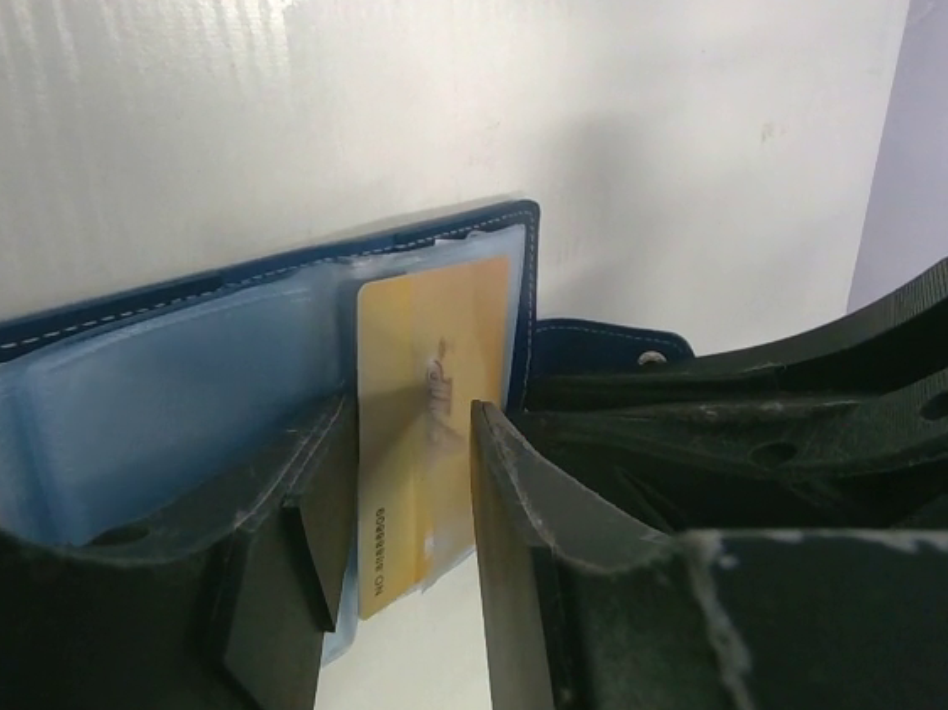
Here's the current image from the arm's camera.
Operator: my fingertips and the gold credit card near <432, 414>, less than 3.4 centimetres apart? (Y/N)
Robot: Y
